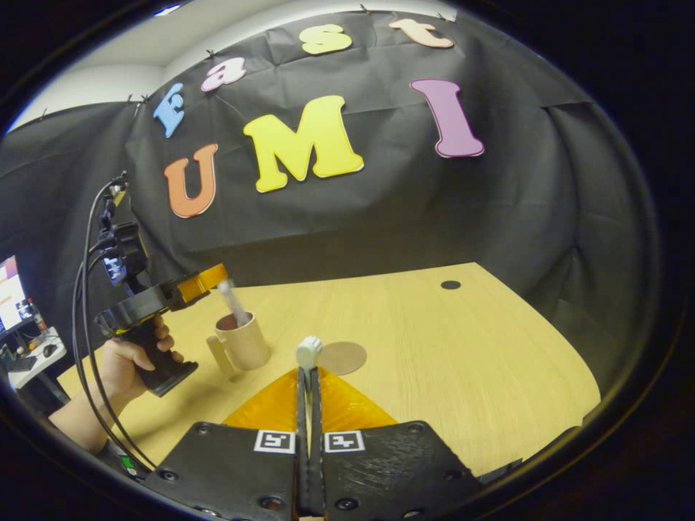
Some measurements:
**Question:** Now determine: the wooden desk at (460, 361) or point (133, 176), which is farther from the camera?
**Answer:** point (133, 176)

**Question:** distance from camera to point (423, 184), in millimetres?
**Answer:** 588

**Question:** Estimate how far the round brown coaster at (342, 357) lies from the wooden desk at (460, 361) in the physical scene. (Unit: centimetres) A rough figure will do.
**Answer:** 20

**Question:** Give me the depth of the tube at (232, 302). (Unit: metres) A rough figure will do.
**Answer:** 0.34

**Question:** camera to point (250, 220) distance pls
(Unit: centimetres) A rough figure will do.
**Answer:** 71

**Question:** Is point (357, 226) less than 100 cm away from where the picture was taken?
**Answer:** Yes.

